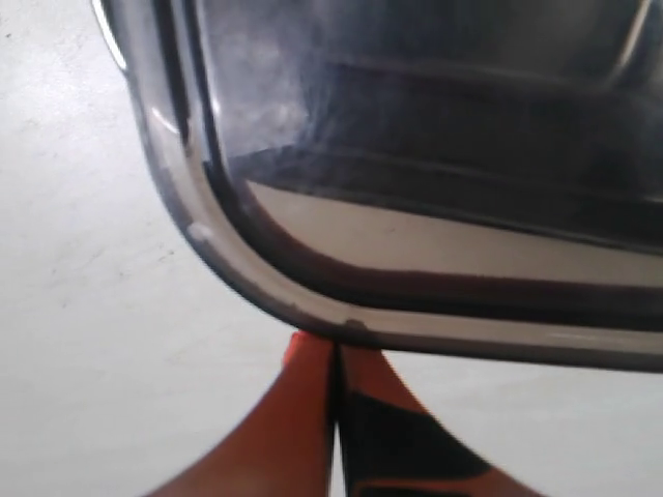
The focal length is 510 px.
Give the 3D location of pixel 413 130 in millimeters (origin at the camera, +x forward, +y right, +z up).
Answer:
(159, 26, 29)

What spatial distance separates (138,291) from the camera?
0.207 metres

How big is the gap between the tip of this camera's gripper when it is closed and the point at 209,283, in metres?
0.095

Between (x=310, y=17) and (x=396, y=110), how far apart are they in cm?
3.7

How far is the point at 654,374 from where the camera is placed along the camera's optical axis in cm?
19.3

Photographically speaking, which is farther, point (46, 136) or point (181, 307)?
point (181, 307)

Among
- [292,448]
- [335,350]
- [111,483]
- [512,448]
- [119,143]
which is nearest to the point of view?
[292,448]

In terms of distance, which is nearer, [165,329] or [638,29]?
[638,29]

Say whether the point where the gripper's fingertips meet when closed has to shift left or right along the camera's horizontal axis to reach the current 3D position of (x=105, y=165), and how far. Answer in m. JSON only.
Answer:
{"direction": "left", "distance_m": 0.080}

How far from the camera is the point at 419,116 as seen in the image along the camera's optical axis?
0.515 ft

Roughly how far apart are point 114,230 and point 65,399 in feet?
0.353

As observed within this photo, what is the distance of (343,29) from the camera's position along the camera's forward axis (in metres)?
0.149

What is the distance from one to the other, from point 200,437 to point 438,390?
4.63 inches

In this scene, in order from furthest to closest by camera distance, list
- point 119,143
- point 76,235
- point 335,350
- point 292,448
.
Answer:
point 76,235
point 119,143
point 335,350
point 292,448

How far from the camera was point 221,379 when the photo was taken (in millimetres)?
226

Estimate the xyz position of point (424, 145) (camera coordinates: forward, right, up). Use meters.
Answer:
(0.160, 0.030, 0.025)

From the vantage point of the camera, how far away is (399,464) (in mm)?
65

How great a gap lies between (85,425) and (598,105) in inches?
10.31

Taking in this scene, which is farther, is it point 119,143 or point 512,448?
point 512,448

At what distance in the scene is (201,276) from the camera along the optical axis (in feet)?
0.654

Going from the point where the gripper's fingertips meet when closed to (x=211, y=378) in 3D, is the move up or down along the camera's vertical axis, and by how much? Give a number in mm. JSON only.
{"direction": "down", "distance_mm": 36}

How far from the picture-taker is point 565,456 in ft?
0.722

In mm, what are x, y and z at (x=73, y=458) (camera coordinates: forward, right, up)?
(270, -135, -122)

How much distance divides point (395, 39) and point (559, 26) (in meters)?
0.045

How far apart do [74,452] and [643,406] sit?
0.268 meters

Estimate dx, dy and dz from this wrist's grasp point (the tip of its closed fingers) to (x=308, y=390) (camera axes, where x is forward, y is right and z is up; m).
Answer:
(-0.034, -0.005, 0.004)

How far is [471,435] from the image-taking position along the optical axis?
222 millimetres
